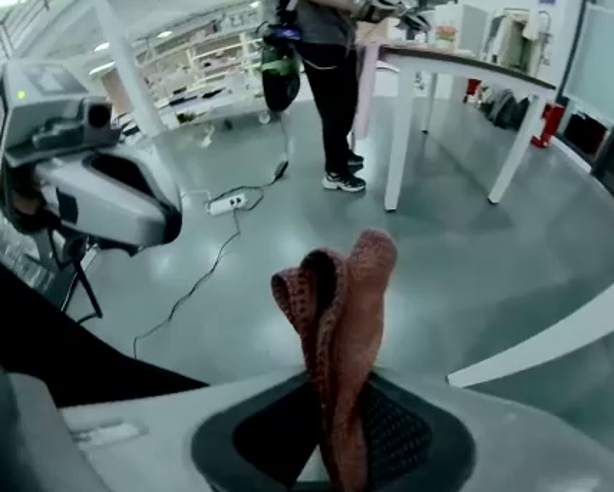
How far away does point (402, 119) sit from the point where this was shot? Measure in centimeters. Relative to the camera, point (402, 119) sits at a depth of 73.0 centimeters.
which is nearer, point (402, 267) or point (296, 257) The nearer to the camera, of point (402, 267) and point (296, 257), is point (402, 267).
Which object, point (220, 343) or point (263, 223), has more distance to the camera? Of point (220, 343) and point (263, 223), the more distant from the viewpoint is point (263, 223).
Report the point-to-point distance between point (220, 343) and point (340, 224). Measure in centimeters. The distance separating point (220, 343) and point (340, 224) is roughly 76.1 centimeters.
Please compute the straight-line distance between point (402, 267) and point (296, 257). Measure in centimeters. The real-world distance between point (402, 267) and point (296, 257) is approximately 47.2 centimeters.
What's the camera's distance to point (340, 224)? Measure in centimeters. From the viewpoint of this photo, point (340, 224) is 107.4 centimeters away.
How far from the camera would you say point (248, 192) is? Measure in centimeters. Point (248, 192) is at a depth of 138.7 centimeters.
